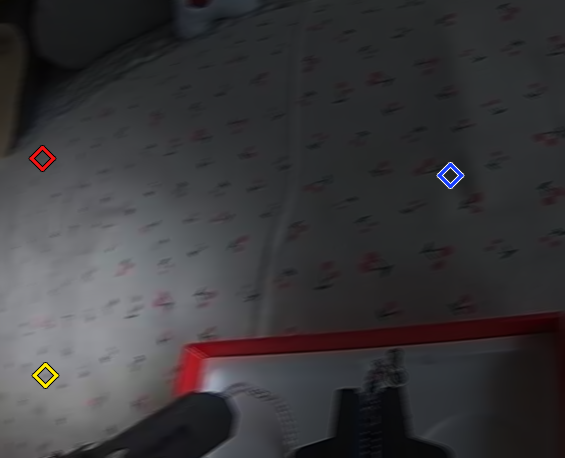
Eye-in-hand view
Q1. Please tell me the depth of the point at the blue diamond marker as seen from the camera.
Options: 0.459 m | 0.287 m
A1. 0.287 m

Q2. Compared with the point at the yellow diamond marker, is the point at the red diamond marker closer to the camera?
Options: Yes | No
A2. No

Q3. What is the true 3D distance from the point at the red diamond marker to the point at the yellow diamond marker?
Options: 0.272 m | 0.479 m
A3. 0.272 m

